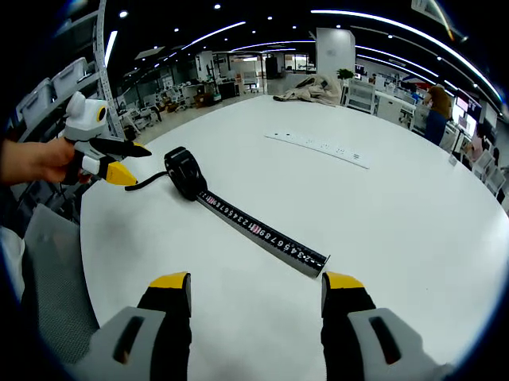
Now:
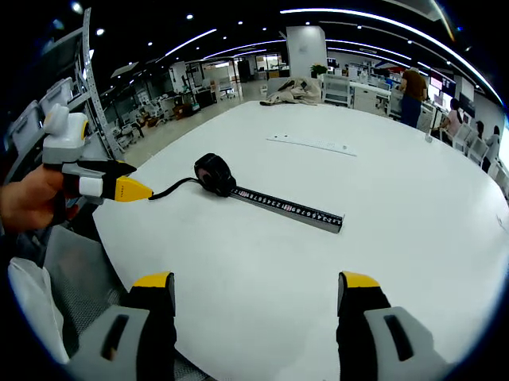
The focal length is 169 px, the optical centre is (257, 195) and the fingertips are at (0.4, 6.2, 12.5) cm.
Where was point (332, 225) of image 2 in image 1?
[308, 267]
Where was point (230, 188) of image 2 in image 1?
[198, 191]
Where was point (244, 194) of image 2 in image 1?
[211, 201]
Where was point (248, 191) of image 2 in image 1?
[216, 198]
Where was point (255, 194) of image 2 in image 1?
[223, 202]
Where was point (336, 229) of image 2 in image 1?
[314, 273]
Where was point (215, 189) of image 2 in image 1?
[181, 189]
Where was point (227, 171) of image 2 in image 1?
[196, 170]
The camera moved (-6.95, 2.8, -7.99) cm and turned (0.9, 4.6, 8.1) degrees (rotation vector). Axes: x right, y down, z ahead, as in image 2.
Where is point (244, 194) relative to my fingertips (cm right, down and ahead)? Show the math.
Same point in image 1: (211, 201)
Lens distortion: small
Corrected for the turn = (211, 201) rotated by (-0.9, -4.6, -8.1) degrees = (198, 211)
Parallax in x = 198 - 244 = -46 px
Pixels from centre = 198 - 257 = -59 px
Depth = (focal length · move right - pixels from centre · move ahead) / parallax = (169 · (-6.95) - (-59) · (-7.99)) / (-46) = (-1174.55 - 471.41) / (-46) = -1645.96 / (-46) = 35.8 cm
Right of the camera = (x - centre x) · depth / focal length = (244 - 257) · 35.8 / 169 = -2.8 cm
Down from the camera = (y - centre y) · depth / focal length = (194 - 195) · 35.8 / 169 = -0.2 cm
From the fingertips = (right, down, depth) - fingertips = (-2.8, -0.2, 35.8) - (0.4, 6.2, 12.5) = (-3.2, -6.4, 23.3) cm
Is that point where the fingertips would close? no
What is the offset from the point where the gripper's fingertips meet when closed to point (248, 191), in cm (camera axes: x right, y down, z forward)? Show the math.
Same point in image 1: (216, 198)
Lens distortion: small
Corrected for the turn = (216, 198) rotated by (-0.9, -4.6, -8.1) degrees = (202, 208)
Parallax in x = 202 - 248 = -46 px
Pixels from centre = 202 - 257 = -55 px
Depth = (focal length · move right - pixels from centre · move ahead) / parallax = (169 · (-6.95) - (-55) · (-7.99)) / (-46) = (-1174.55 - 439.45) / (-46) = -1614 / (-46) = 35.1 cm
Right of the camera = (x - centre x) · depth / focal length = (248 - 257) · 35.1 / 169 = -1.9 cm
Down from the camera = (y - centre y) · depth / focal length = (191 - 195) · 35.1 / 169 = -0.8 cm
From the fingertips = (right, down, depth) - fingertips = (-1.9, -0.8, 35.1) - (0.4, 6.2, 12.5) = (-2.3, -7.0, 22.6) cm
Is that point where the fingertips would close? no
